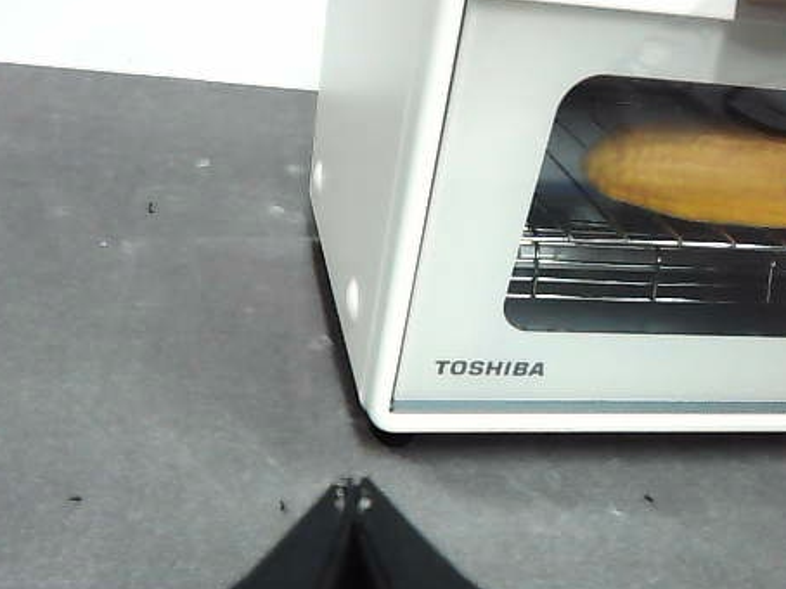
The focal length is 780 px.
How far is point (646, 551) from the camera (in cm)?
28.7
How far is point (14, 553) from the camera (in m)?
0.255
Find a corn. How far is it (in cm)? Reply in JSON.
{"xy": [747, 179], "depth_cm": 25.4}
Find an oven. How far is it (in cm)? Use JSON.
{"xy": [426, 153], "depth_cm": 22.8}
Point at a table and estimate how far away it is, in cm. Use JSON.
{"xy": [44, 326], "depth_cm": 35.9}
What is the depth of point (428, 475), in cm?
30.7
